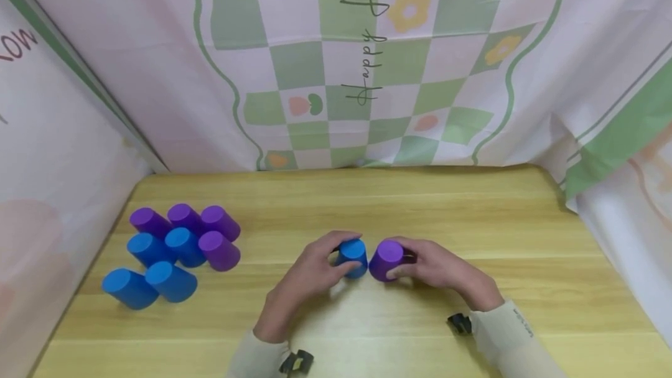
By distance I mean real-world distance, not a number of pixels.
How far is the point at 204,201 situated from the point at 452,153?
576mm

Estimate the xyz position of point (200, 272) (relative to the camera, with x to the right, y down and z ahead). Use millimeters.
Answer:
(-267, 182, 588)

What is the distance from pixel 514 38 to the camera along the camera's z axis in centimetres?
46.3

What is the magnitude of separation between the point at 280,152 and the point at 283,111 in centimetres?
13.9

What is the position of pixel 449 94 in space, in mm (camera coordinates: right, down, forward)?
(213, -199, 556)

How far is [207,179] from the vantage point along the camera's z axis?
75.4cm

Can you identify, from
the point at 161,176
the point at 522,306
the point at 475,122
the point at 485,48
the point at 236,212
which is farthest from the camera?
the point at 161,176

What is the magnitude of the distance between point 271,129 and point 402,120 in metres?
0.275

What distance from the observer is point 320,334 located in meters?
0.507

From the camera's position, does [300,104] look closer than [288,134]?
Yes

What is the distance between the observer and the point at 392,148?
692 millimetres

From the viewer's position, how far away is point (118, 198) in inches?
25.99

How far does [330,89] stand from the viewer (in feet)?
2.406

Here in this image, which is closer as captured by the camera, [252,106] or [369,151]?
[252,106]

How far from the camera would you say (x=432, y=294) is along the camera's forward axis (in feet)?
1.783

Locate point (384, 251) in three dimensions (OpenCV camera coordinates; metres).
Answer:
(0.082, 0.118, 0.510)

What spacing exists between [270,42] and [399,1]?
196 millimetres

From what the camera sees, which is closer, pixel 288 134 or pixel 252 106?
pixel 252 106

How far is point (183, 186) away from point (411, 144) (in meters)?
0.566

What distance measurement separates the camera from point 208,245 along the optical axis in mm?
527

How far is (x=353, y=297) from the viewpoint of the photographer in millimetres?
548

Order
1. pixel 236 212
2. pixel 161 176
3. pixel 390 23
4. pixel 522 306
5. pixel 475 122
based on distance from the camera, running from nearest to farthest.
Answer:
1. pixel 390 23
2. pixel 522 306
3. pixel 475 122
4. pixel 236 212
5. pixel 161 176

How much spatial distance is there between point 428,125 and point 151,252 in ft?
1.978
